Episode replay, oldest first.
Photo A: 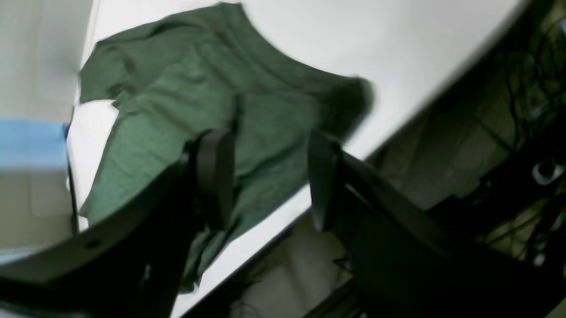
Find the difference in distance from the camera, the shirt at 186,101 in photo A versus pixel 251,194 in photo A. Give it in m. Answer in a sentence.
The range offset of the shirt at 186,101 in photo A beyond pixel 251,194 in photo A is 0.076 m.

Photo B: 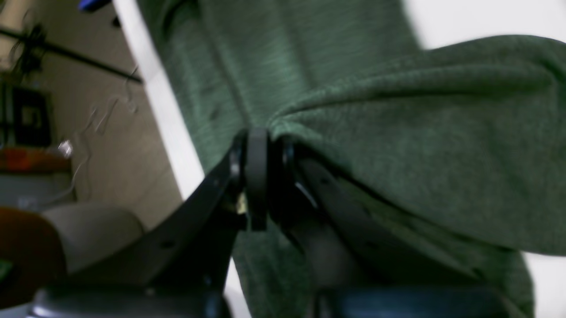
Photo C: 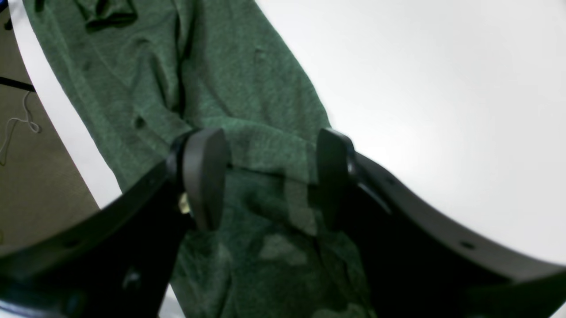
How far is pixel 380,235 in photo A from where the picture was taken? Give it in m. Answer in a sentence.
The distance between the camera and pixel 380,235 in photo A comes out to 0.069 m.

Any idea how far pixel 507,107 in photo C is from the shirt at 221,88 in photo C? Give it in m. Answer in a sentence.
The estimated distance from the shirt at 221,88 in photo C to pixel 507,107 in photo C is 0.168 m.

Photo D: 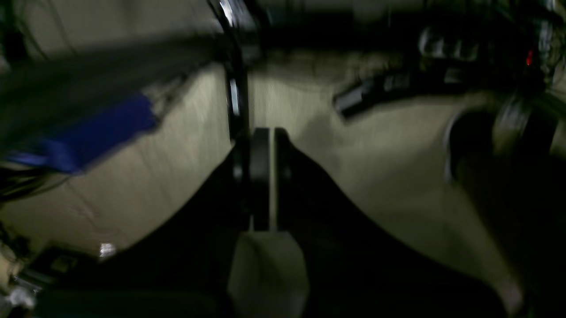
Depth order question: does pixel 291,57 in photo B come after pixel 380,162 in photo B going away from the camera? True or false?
true

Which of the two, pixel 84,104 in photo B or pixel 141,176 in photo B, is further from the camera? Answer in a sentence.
Checking pixel 84,104 in photo B against pixel 141,176 in photo B, the farther from the camera turns out to be pixel 84,104 in photo B.

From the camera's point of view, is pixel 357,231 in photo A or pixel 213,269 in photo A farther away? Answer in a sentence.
Between pixel 213,269 in photo A and pixel 357,231 in photo A, the greater distance from the camera belongs to pixel 213,269 in photo A.

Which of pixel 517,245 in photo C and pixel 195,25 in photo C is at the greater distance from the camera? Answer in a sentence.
Between pixel 517,245 in photo C and pixel 195,25 in photo C, the object deeper in the scene is pixel 195,25 in photo C.

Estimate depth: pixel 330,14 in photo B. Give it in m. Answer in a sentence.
The camera sees pixel 330,14 in photo B at a depth of 0.148 m.

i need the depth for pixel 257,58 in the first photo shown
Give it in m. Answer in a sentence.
Pixel 257,58 in the first photo shown appears at a camera distance of 0.222 m.

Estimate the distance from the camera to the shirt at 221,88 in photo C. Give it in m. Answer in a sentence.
The shirt at 221,88 in photo C is at a depth of 0.148 m.

